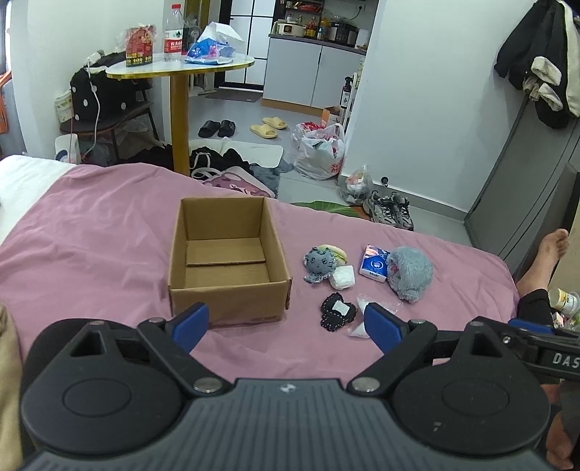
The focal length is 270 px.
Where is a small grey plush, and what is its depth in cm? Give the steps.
Pixel: (319, 262)
Opposite edges: (320, 249), (320, 282)
Apparent span = 282 − 249 = 33 px
Actual span ≈ 5.5 cm
Distance from the camera = focal length × actual span ÷ apparent span = 270 × 5.5 ÷ 33 = 45.0 cm
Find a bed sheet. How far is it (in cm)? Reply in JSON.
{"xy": [89, 250], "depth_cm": 41.2}
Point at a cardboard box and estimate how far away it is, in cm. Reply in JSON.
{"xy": [226, 262], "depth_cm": 44.6}
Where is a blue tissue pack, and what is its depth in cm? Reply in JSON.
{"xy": [373, 265], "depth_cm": 47.5}
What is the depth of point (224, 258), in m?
0.457
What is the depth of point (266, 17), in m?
2.083
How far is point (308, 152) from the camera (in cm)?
141.4
